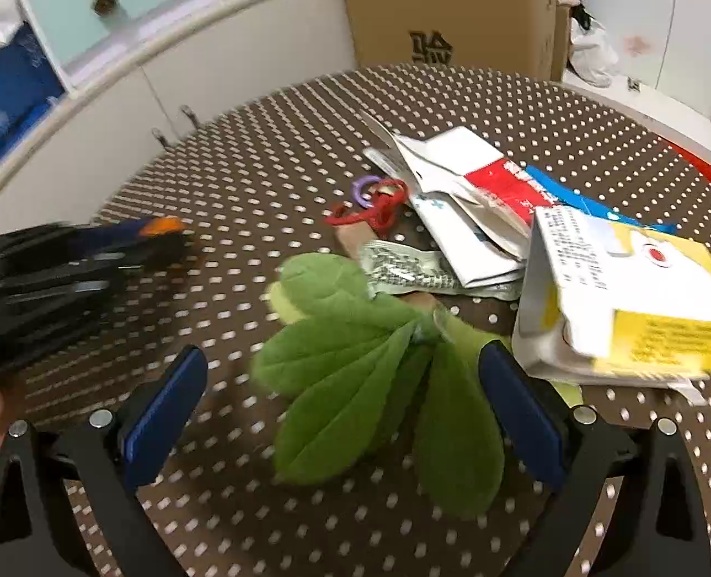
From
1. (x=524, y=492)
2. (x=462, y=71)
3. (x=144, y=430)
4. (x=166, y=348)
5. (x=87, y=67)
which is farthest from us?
(x=87, y=67)

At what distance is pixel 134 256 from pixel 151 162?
18.6 cm

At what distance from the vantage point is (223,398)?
0.138 metres

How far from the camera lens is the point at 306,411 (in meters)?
0.117

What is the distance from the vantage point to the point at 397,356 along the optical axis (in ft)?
0.385

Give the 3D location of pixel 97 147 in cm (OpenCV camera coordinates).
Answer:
(-42.8, -22.1, 40.6)

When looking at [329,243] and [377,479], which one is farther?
[329,243]

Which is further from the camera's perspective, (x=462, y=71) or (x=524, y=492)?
(x=462, y=71)

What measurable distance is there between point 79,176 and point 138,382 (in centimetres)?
48.6

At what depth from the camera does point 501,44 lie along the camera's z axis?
49.9 cm

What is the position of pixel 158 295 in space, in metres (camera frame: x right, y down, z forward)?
(-0.114, 0.007, 0.175)

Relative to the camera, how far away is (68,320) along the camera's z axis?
0.283 feet

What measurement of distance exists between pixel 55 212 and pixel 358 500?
0.609 meters

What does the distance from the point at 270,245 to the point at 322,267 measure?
0.041 m

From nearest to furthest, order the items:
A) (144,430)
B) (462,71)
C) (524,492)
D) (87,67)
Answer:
(144,430)
(524,492)
(462,71)
(87,67)

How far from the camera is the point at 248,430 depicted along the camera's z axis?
0.422ft

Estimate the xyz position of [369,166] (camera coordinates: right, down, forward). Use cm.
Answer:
(0.9, -7.5, 20.1)

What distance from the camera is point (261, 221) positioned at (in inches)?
7.50

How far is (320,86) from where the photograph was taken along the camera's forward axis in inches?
10.69

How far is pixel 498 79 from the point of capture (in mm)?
234

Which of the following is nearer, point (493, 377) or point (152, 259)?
point (493, 377)

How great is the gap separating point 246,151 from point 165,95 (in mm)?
405

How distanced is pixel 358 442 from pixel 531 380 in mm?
59
